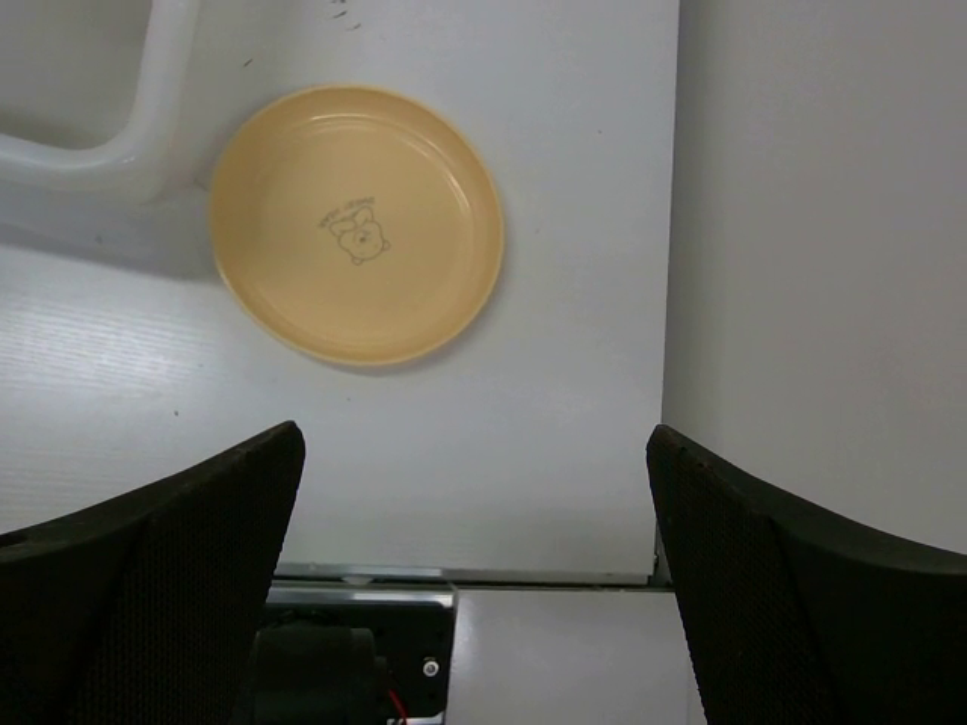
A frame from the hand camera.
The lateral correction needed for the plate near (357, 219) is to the left.
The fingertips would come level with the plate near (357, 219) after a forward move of 26.5 centimetres.
